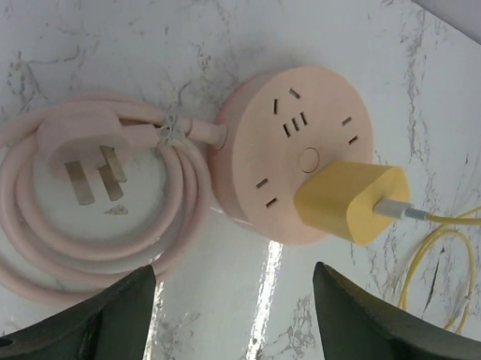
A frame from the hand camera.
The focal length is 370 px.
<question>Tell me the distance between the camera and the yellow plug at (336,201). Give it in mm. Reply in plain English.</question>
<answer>The distance between the lens and the yellow plug at (336,201) is 178 millimetres.</answer>
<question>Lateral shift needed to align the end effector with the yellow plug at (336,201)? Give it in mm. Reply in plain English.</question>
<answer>To line the gripper up with the yellow plug at (336,201), it needs to move 50 millimetres to the right.</answer>
